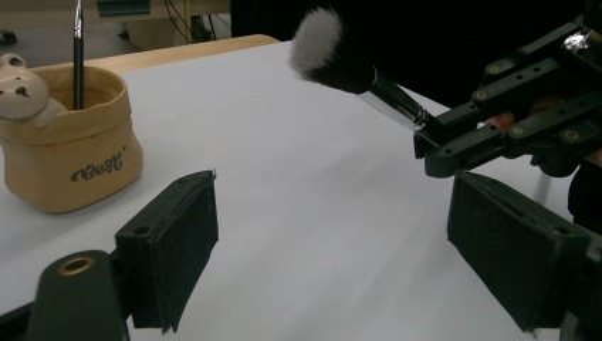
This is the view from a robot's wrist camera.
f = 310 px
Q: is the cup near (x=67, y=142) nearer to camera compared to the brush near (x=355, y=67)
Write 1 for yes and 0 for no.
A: 0
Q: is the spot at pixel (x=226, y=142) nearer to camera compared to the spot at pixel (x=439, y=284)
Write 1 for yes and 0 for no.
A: 0
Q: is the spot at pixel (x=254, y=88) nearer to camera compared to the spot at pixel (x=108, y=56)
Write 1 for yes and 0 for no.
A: 1
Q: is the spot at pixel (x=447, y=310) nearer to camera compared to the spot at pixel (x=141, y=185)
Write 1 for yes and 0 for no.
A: 1
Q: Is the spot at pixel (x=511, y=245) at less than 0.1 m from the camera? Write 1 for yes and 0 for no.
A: 1
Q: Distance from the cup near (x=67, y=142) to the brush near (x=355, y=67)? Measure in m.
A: approx 0.183 m
